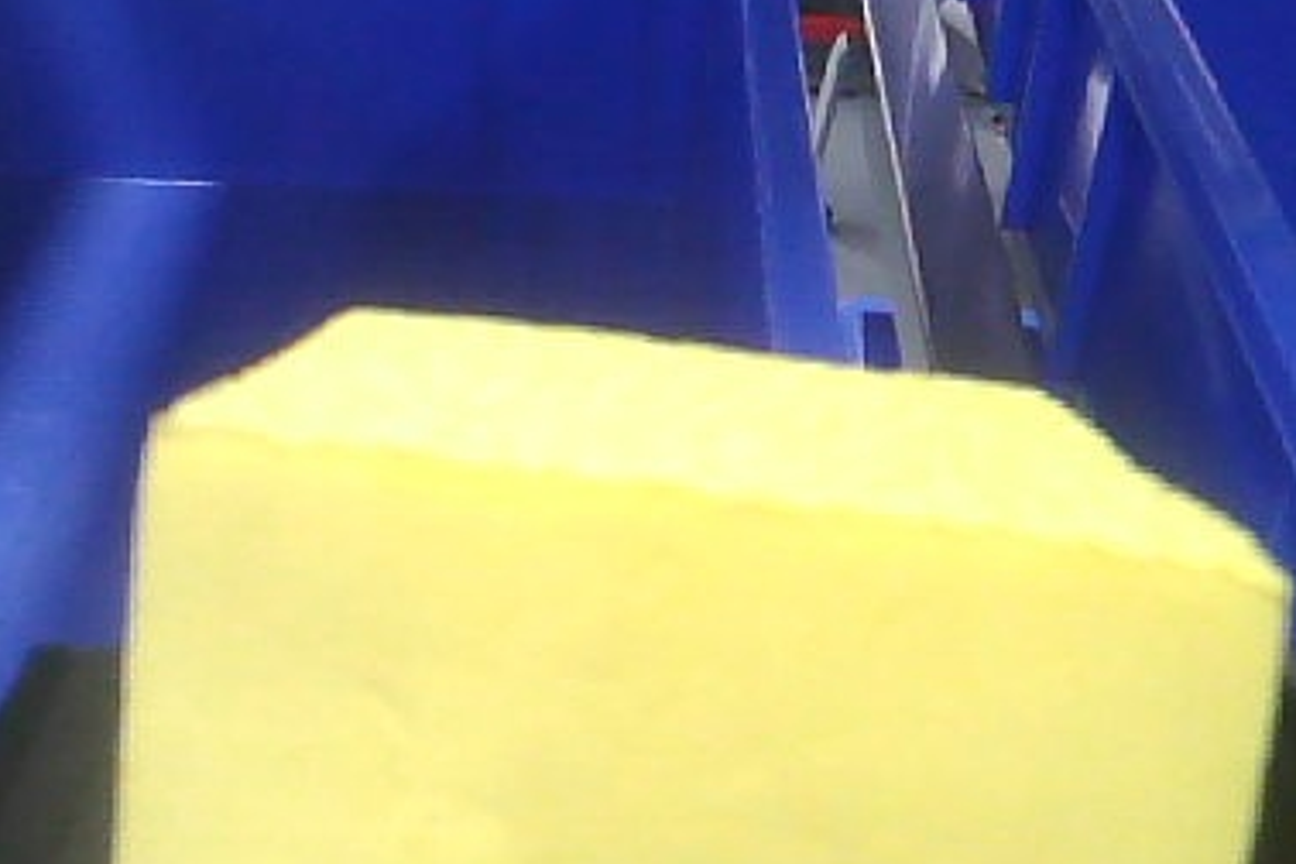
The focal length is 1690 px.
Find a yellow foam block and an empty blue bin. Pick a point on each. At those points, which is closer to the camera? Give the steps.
Yellow foam block: pixel (690, 759), depth ~ 7.7 cm
Empty blue bin: pixel (245, 313), depth ~ 64.0 cm
Comparison: 7.7 < 64.0
Answer: yellow foam block
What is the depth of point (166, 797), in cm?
7.9
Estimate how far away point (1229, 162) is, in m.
0.457
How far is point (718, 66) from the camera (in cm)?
62.9
